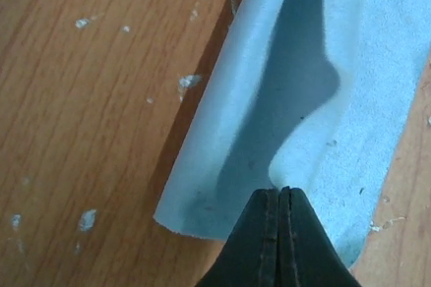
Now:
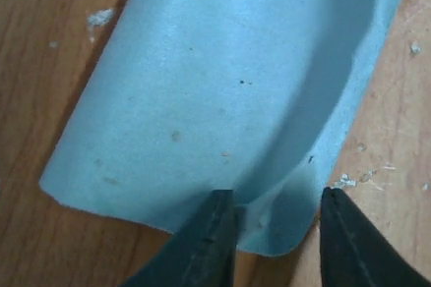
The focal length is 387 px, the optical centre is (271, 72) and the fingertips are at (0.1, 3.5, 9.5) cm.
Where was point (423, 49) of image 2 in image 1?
out of view
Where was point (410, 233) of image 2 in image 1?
[420, 273]
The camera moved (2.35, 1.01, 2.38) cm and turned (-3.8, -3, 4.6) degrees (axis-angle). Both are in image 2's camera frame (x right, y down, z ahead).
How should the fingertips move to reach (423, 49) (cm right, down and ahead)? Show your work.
Match in image 1: out of view, so can't triangulate
Estimated depth ~ 10.8 cm
Right of the camera = (x - centre x) * depth / focal length = (423 - 271) * 10.8 / 387 = 4.2 cm
Down from the camera = (y - centre y) * depth / focal length = (49 - 72) * 10.8 / 387 = -0.6 cm
From the fingertips = (right, down, depth) - fingertips = (4.2, -0.6, 10.8) - (0.1, 3.5, 9.5) = (4.1, -4.1, 1.3) cm
Would the fingertips close on that exact spot? no
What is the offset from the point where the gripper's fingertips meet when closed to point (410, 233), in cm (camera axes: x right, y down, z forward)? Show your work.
Match in image 1: (420, 273)
Lens distortion: small
With the camera's turn undone = (420, 273) rotated by (3.8, 3, -4.6) degrees = (453, 232)
Disparity in x = 453 - 410 = 43 px
Pixels from centre = 453 - 271 = 182 px
Depth = (focal length * move right - pixels from centre * move ahead) / disparity = (387 * 2.35 - 182 * 2.38) / 43 = (909.45 - 433.16) / 43 = 476.29 / 43 = 11.1 cm
Right of the camera = (x - centre x) * depth / focal length = (410 - 271) * 11.1 / 387 = 4.0 cm
Down from the camera = (y - centre y) * depth / focal length = (233 - 72) * 11.1 / 387 = 4.6 cm
From the fingertips = (right, down, depth) - fingertips = (4.0, 4.6, 11.1) - (0.1, 3.5, 9.5) = (3.9, 1.1, 1.6) cm
Would the fingertips close on that exact spot? maybe
